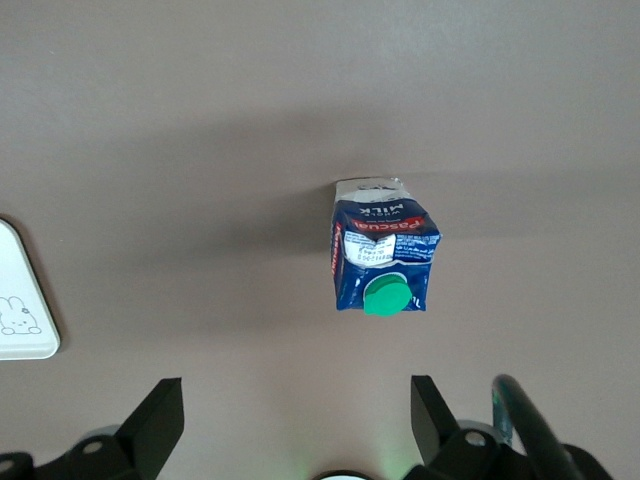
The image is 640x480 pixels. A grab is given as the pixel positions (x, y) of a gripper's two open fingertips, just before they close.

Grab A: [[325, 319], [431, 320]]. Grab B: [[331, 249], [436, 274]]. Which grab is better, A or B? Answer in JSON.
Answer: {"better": "B", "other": "misses"}

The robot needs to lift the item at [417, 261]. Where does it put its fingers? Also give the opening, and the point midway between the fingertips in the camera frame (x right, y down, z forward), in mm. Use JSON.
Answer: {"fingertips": [[327, 263], [440, 267]], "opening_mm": 84, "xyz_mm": [46, 18, 289]}

